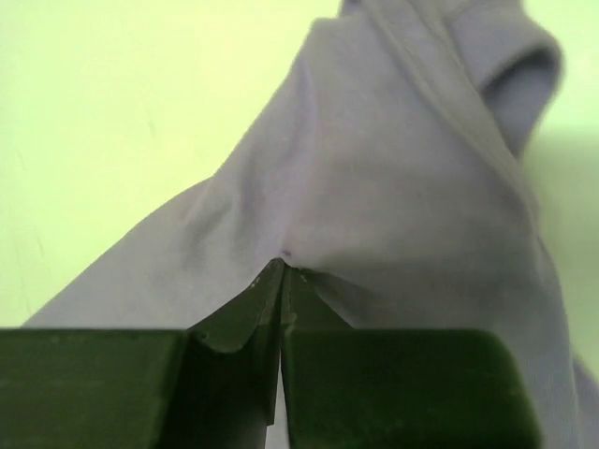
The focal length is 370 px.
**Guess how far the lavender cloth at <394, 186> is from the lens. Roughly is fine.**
The camera is 12 cm from the lavender cloth at <394, 186>.

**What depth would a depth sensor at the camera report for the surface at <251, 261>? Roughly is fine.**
Roughly 16 cm from the viewpoint.

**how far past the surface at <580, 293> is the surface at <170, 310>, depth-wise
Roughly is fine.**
About 8 cm further away.

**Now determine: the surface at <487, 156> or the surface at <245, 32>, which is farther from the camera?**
Probably the surface at <245, 32>.

